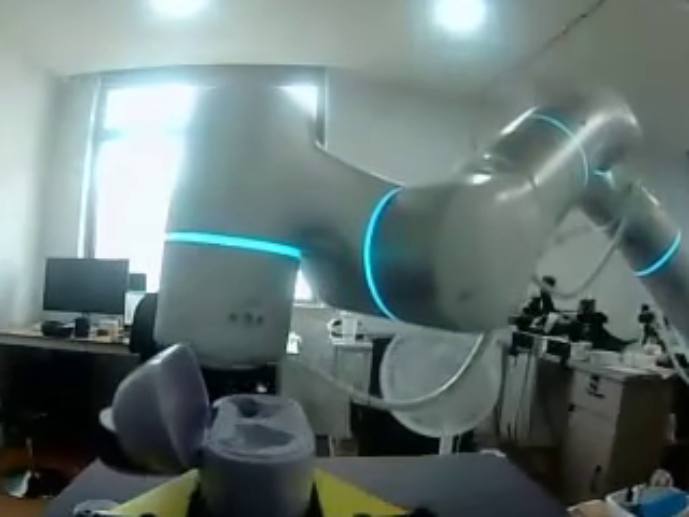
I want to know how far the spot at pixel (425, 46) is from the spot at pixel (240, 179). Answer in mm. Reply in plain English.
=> About 2721 mm, straight-line.
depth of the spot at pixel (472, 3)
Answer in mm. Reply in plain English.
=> It's 2078 mm away.
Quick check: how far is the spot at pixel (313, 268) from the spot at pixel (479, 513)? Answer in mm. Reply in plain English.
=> Roughly 419 mm in a straight line.
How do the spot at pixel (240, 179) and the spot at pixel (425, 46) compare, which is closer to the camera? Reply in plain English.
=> Looks like the spot at pixel (240, 179).
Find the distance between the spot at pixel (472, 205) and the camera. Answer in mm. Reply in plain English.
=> Around 274 mm.
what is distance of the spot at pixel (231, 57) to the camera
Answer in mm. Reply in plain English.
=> Around 2740 mm.
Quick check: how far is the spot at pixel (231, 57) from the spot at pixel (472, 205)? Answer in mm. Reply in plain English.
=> It's about 2901 mm.
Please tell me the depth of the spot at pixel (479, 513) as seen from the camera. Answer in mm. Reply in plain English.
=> 505 mm or so.
